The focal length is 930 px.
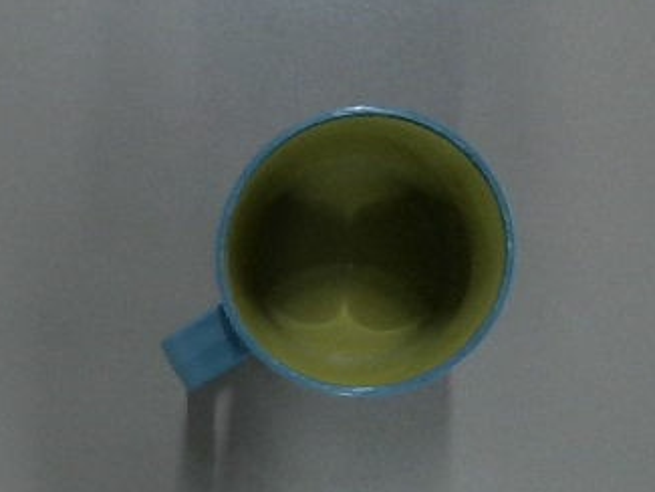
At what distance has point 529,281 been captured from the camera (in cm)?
36.4

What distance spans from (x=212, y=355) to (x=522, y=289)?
0.459 feet

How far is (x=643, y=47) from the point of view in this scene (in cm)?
37.0

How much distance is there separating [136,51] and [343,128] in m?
0.12

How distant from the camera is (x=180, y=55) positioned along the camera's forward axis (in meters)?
0.37

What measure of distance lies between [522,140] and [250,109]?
10.4cm

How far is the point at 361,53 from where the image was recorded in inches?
14.49

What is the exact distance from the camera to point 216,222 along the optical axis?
363 millimetres

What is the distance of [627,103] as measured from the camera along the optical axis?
1.211 feet

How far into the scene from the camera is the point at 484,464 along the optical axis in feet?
1.18

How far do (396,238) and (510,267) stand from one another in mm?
103

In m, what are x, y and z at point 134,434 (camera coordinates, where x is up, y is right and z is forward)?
(-0.074, -0.076, 0.357)

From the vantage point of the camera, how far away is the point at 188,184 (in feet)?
1.19

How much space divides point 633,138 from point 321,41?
12.3cm

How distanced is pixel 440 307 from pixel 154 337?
11.0cm

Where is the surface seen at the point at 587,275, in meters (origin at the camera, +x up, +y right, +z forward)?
(-0.011, 0.097, 0.365)

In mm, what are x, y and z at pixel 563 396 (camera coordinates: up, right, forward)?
(-57, 88, 362)

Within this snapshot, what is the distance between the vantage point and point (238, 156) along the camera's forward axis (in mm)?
365
